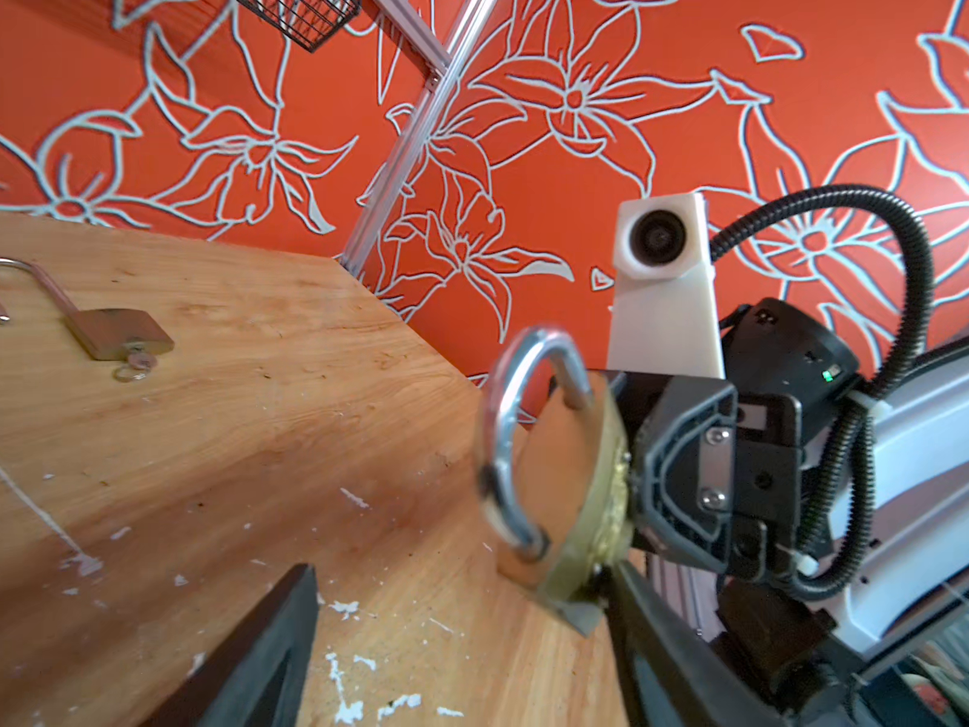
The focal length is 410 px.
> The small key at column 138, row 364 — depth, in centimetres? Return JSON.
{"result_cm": 32.3}
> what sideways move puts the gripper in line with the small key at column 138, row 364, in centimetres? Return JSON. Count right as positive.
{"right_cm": -25.1}
